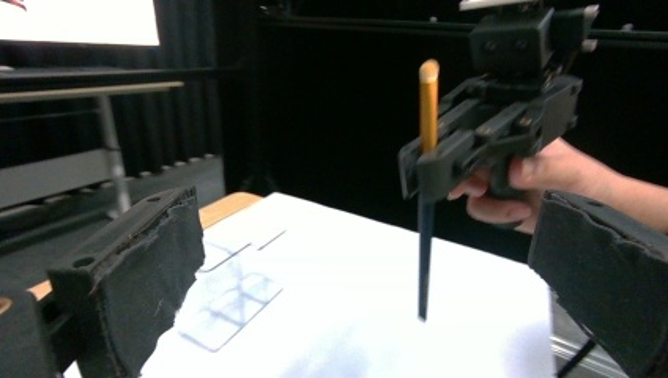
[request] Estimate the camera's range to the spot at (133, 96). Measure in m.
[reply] I'd say 2.179 meters.
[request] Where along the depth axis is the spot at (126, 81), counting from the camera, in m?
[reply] Maybe 1.088 meters.
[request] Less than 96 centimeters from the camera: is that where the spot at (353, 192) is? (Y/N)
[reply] N
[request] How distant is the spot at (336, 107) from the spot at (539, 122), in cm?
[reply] My estimate is 120.0 centimeters.
